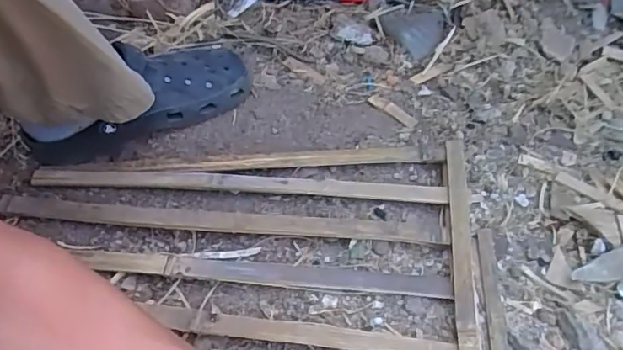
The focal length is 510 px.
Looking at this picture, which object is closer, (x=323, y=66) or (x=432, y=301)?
(x=432, y=301)

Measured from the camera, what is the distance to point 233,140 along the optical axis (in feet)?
2.08

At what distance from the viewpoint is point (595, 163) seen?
1.919 feet

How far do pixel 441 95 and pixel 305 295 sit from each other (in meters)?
0.33

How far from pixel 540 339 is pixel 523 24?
45.8cm

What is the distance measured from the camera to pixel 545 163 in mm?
598

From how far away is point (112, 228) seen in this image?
0.55m

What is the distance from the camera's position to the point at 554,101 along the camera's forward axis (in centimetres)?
63.9

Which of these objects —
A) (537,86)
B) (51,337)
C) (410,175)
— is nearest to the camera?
(51,337)

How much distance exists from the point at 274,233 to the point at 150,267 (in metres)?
0.13

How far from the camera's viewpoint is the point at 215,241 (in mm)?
548

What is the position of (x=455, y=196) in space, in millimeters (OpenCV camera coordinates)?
(152, 23, 541)

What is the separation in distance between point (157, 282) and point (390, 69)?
1.327ft

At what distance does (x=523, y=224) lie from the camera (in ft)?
1.82

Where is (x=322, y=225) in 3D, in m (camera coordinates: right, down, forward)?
(0.011, 0.052, 0.523)

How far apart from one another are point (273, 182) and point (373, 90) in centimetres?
20.1

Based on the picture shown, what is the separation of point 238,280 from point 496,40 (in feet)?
1.58

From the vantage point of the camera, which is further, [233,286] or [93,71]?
[233,286]

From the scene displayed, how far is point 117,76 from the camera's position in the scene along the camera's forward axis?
1.537 feet

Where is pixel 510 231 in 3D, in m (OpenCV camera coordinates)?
(0.213, 0.061, 0.548)

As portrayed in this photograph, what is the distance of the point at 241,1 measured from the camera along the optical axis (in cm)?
77.9

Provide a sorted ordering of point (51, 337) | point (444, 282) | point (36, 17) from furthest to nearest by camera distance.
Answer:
point (444, 282) > point (36, 17) > point (51, 337)

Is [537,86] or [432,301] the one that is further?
[537,86]
